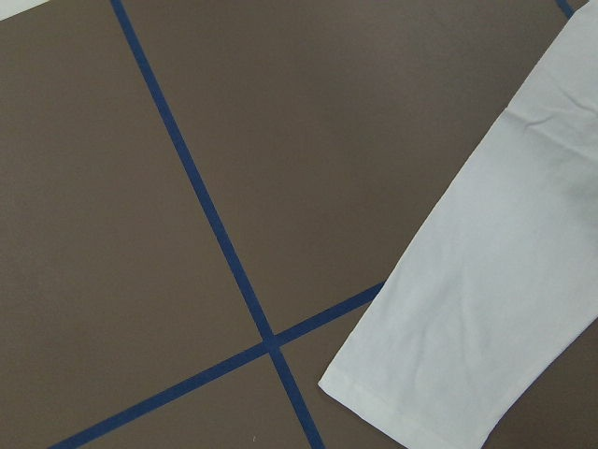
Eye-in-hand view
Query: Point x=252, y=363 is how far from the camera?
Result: Around 0.353m.
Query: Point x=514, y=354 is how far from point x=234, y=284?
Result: Around 0.236m.
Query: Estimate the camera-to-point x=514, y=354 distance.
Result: Around 0.353m.
